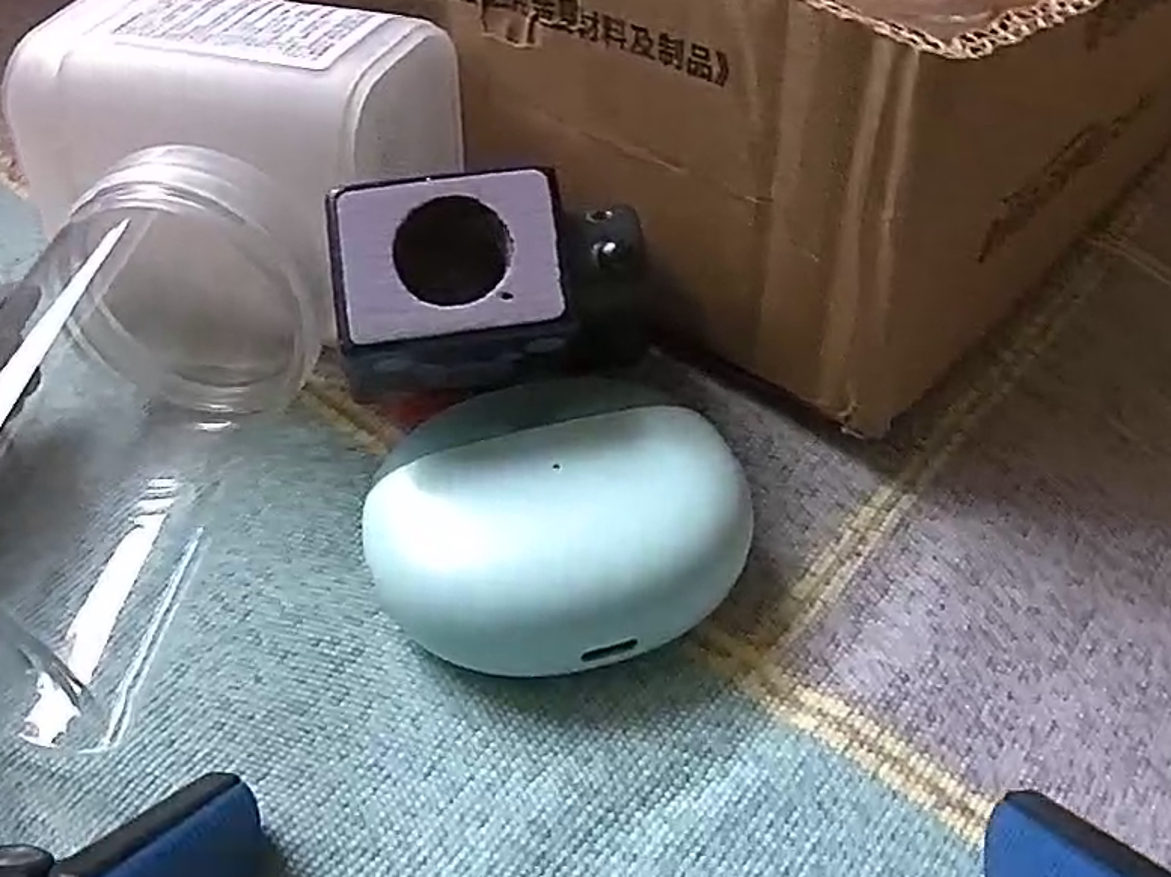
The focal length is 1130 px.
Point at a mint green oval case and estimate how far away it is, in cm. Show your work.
Position in the image: (561, 543)
Opposite edges: (367, 569), (749, 485)
Apparent size = √((749 − 367)² + (569 − 485)²) = 391 px
Actual size ≈ 5.8 cm
Depth = focal length × actual size / apparent size = 1130 × 5.8 / 391 = 16.8 cm
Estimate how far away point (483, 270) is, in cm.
16.1
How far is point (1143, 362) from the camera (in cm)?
21.4
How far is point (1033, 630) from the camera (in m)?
0.172
